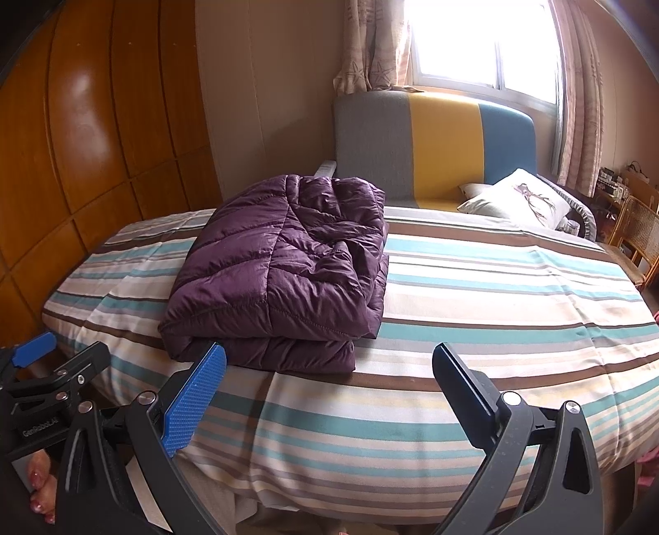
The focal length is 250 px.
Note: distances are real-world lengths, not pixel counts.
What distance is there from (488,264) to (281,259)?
0.342 m

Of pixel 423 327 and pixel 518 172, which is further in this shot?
pixel 518 172

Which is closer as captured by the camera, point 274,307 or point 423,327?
point 274,307

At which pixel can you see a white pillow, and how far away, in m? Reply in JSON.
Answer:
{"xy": [519, 197], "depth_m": 0.689}

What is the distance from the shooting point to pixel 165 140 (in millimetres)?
1195

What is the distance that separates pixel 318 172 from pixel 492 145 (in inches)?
33.47

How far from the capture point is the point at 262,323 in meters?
0.215

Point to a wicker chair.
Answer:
[638, 230]

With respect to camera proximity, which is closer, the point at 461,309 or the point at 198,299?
the point at 198,299

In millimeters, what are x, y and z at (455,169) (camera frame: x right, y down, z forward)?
(570, -468, 998)

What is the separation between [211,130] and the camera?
1.531 m

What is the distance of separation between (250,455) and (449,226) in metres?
0.510

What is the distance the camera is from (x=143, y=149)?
1.046 meters

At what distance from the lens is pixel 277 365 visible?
0.795ft

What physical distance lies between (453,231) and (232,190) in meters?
1.728

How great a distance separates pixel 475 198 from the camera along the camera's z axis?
2.438ft

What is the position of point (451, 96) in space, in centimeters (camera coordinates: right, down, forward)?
(57.2, -83.5, 89.3)

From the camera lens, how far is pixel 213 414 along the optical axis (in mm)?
206

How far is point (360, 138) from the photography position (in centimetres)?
101.7
